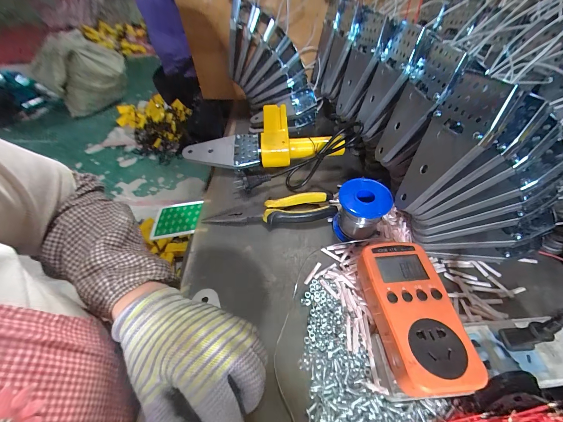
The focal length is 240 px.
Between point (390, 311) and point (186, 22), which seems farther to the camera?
point (186, 22)

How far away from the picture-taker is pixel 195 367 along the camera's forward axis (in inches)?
6.39

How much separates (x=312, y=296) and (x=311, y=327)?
0.106 feet

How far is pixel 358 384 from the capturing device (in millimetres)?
216

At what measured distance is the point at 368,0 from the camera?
34.1 cm

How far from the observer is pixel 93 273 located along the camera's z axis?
0.733 feet

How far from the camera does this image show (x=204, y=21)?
487mm

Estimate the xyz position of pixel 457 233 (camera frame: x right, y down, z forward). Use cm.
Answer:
(20.3, 2.7, 27.4)

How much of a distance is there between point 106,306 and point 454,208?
0.35m

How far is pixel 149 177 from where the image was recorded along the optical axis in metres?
1.75

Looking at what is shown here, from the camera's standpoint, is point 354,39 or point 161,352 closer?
point 161,352

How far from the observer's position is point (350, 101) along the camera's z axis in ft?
1.23

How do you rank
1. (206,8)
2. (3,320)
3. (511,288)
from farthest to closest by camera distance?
(206,8) → (511,288) → (3,320)

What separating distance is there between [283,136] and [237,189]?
11.7 cm

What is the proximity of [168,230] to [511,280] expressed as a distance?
45.7 centimetres

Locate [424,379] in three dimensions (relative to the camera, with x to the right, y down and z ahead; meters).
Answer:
(0.103, 0.121, 0.170)

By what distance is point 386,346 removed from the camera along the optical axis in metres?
0.20

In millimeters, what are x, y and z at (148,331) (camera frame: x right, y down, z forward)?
(-105, 95, 187)

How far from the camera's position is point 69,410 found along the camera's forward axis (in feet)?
0.52

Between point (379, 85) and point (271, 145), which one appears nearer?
point (379, 85)

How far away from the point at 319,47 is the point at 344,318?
485mm

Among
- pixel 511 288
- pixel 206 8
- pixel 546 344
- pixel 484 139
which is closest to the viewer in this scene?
pixel 484 139

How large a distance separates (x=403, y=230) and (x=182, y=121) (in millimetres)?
2154
